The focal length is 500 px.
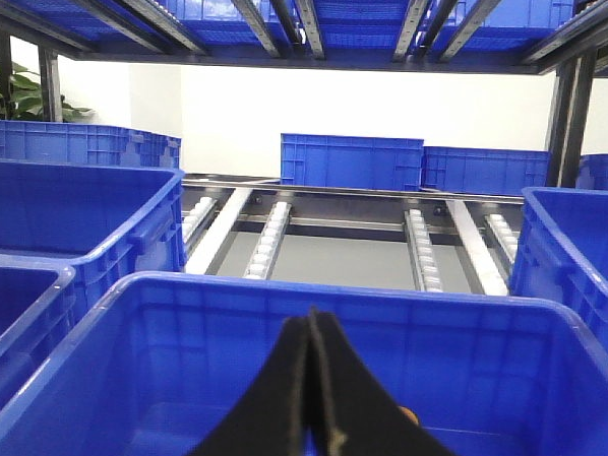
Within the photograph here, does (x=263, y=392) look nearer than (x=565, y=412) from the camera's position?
Yes

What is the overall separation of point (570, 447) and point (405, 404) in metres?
0.154

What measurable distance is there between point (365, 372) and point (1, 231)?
3.131 feet

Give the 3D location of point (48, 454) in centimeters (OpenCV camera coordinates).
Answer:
(-18.4, 16.3, 36.5)

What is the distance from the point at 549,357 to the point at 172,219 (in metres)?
0.515

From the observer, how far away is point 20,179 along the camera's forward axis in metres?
0.832

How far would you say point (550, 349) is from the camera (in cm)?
47.1

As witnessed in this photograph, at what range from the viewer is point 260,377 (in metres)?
0.085

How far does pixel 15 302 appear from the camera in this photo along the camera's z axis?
524 millimetres

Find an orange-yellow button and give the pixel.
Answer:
[413,415]

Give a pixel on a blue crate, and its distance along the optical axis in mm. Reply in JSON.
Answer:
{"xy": [181, 288], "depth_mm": 495}

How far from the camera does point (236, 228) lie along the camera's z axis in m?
1.053

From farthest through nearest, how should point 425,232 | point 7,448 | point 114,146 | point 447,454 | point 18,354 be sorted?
point 114,146 → point 425,232 → point 18,354 → point 7,448 → point 447,454

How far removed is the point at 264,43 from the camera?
182.8cm

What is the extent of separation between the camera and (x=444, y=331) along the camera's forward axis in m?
0.486

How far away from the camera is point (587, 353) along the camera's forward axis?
1.344ft

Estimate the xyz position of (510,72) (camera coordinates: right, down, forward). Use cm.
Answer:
(81.6, -61.4, 198.3)

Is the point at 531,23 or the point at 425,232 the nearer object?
the point at 425,232

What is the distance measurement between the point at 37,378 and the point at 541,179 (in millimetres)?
1767
